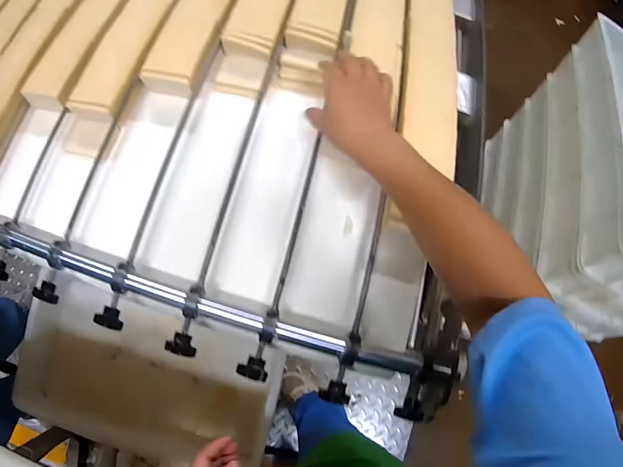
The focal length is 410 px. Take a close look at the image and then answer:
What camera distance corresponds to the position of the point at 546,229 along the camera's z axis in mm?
791

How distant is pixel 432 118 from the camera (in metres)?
0.512

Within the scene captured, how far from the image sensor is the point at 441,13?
1.880 feet

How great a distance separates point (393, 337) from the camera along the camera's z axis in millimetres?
480

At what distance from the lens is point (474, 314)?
1.100ft

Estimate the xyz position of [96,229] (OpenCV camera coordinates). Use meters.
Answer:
(-0.280, -0.006, 0.482)

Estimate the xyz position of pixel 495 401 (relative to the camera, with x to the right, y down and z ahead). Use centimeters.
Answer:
(13.2, 11.5, 24.8)

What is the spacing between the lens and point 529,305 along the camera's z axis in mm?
286

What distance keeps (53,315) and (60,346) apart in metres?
0.095

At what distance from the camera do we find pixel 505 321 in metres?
0.280

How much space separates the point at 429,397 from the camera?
452 mm

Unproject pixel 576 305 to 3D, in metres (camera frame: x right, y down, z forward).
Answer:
(0.612, 0.155, 0.779)

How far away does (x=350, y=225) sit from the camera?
51.7 cm

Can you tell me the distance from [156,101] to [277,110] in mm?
175

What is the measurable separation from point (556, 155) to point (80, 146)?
97.5 cm

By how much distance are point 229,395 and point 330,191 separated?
0.719m
